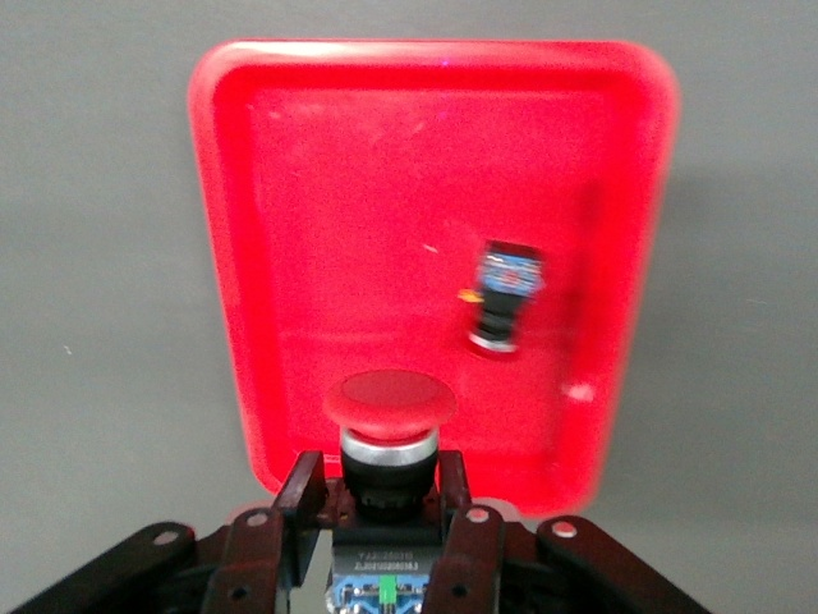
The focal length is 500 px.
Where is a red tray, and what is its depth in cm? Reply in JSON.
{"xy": [364, 166], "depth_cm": 30.8}
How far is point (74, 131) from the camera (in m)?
0.312
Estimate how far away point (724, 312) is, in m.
0.334
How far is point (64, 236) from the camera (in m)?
0.344
